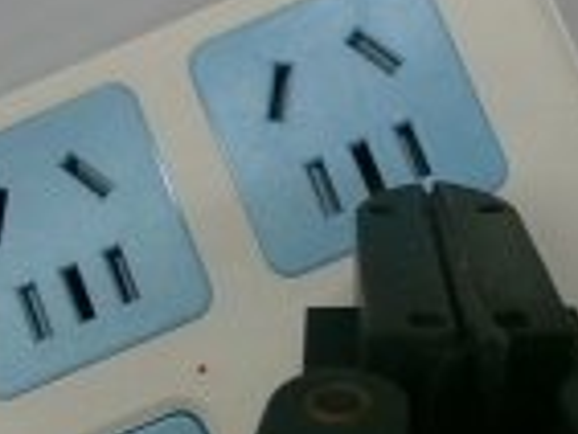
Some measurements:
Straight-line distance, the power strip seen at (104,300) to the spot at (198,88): 1.2 inches.
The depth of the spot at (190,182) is 4.8 inches.
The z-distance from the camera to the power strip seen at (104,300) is 4.8 inches.
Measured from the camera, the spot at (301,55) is 4.8 inches away.
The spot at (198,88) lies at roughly 4.8 inches from the camera.
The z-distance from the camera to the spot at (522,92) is 4.6 inches.
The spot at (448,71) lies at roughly 4.6 inches from the camera.
